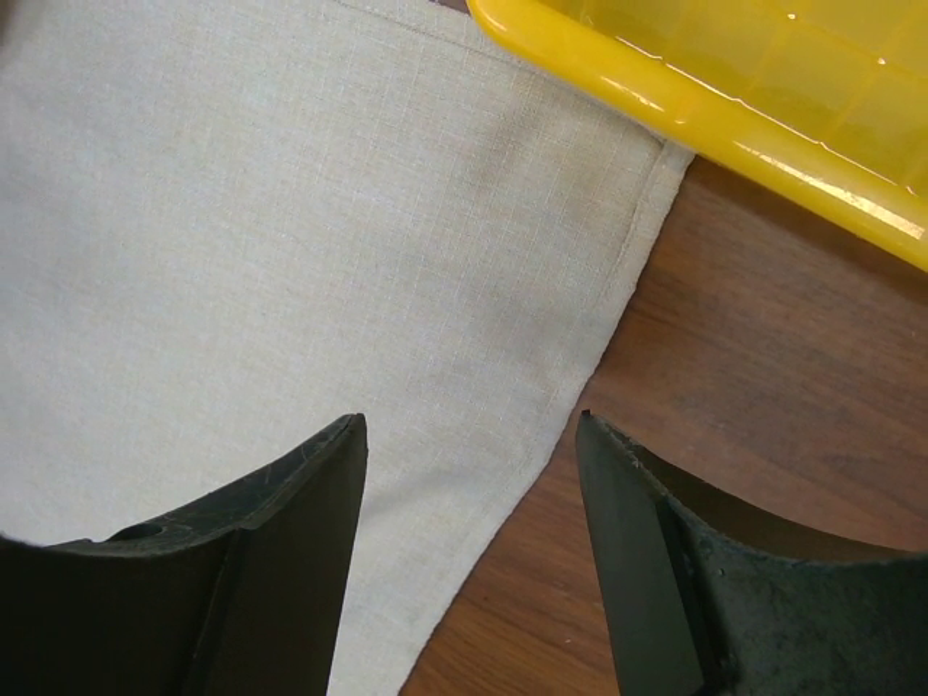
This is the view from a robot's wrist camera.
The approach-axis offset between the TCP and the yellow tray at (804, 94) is 8.7 centimeters.
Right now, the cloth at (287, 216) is 13.2 centimeters from the gripper tips.
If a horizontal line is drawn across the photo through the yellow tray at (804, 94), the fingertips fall below it.
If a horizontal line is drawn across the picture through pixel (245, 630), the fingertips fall above it.
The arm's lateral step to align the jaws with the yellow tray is 10.0 centimeters right.
